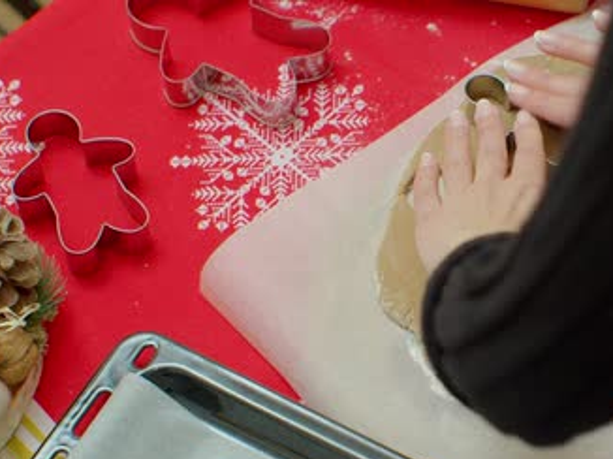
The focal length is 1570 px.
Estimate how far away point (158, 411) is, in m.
0.91
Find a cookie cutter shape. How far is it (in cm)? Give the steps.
Location: (94, 158)
Edge pixels: (34, 117), (130, 251)
Apparent span = sqrt((130 - 34)**2 + (251 - 117)**2) = 165 px
Actual span ~ 10.9 cm
Depth = focal length * actual span / apparent span = 1570 * 10.9 / 165 = 103.7 cm
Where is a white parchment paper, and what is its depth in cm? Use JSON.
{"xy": [427, 426], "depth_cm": 94.1}
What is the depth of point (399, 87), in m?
1.10
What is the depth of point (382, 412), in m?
0.95
